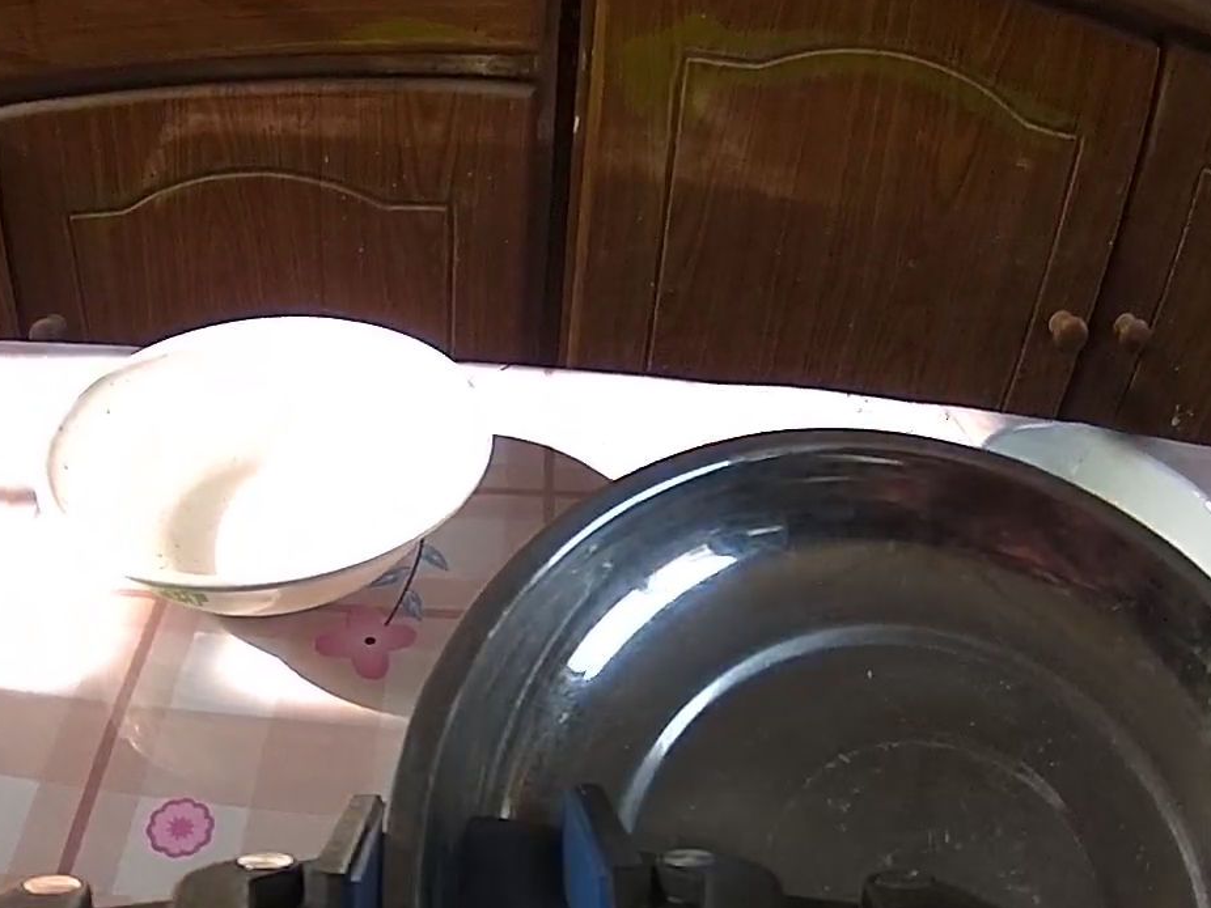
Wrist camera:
Left/right direction to push the white shallow bowl located at <258, 466> to the steel plate located at <831, 661>: right.
Pushing the steel plate located at <831, 661> to the white shallow bowl located at <258, 466> moves it, in depth from the camera, farther
Toward the white shallow bowl located at <258, 466>, the steel plate located at <831, 661> must move in the image in this vertical direction: up.
